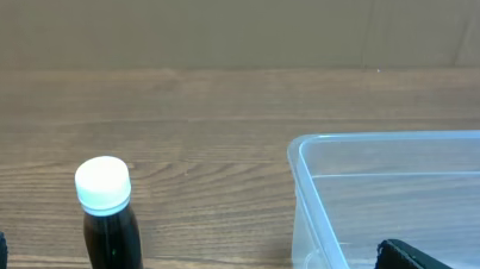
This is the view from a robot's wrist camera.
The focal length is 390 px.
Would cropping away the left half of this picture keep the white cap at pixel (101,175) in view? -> no
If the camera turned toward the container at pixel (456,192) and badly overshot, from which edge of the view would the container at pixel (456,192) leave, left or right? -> left
